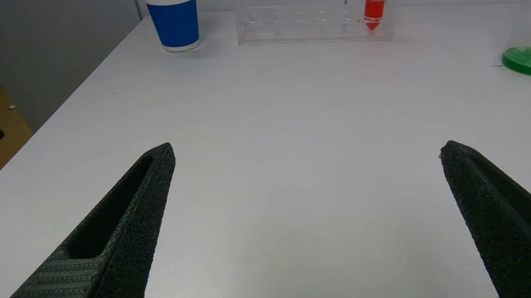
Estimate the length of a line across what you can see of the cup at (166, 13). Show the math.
True span ≈ 6.7 cm
Opposite edges: (150, 15), (197, 11)
Span in the image = √((197 − 150)² + (15 − 11)²) = 47 px
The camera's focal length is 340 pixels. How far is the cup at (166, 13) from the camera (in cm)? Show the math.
Depth = focal length × true span ÷ span in the image = 340 × 6.7 ÷ 47 = 48.5 cm
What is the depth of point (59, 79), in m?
0.89
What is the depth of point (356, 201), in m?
0.28
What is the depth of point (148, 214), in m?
0.10
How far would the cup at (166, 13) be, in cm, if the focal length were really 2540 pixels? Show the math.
Depth = focal length × true span ÷ span in the image = 2540 × 6.7 ÷ 47 = 362.1 cm
